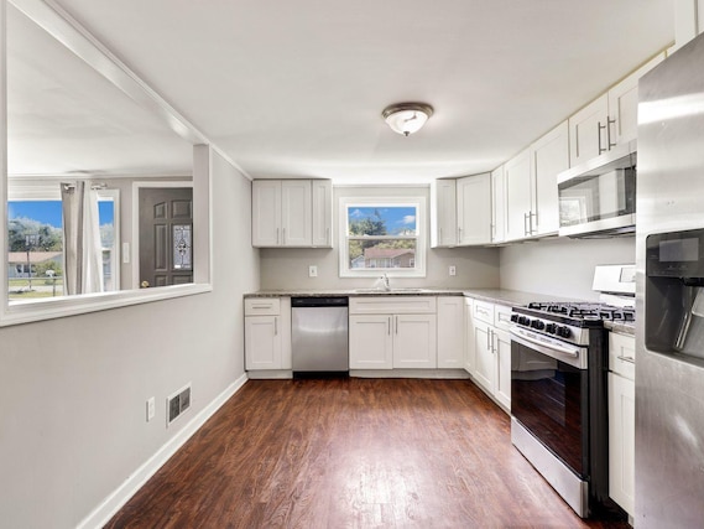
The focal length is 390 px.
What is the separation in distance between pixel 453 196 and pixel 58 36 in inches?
141

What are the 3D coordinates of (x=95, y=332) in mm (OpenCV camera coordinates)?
(-1150, 305, 1722)

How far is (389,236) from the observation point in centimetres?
471

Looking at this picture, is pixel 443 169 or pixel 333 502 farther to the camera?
pixel 443 169

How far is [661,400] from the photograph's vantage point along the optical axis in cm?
117

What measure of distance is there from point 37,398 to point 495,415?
9.37 feet

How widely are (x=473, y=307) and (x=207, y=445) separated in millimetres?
2519

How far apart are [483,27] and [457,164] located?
2.17 metres

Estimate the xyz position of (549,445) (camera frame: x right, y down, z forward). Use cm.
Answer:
(105, 96, 210)

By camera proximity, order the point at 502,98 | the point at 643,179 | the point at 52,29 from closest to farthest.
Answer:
the point at 643,179 → the point at 52,29 → the point at 502,98

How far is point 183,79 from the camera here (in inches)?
80.5

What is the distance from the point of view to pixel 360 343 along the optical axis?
13.1 feet

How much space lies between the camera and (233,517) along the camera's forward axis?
180 centimetres

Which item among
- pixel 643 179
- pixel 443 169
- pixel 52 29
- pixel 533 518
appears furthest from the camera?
pixel 443 169

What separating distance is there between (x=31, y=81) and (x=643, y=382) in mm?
3184

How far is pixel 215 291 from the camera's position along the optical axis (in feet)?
10.5

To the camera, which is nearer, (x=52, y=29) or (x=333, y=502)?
(x=52, y=29)

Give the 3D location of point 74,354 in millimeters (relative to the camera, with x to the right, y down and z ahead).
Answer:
(-1147, 373, 1585)

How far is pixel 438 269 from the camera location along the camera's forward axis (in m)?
4.71

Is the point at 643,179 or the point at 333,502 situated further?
the point at 333,502

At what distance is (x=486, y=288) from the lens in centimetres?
466

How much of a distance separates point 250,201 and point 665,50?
11.5 feet

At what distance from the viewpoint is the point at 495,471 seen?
7.27 feet
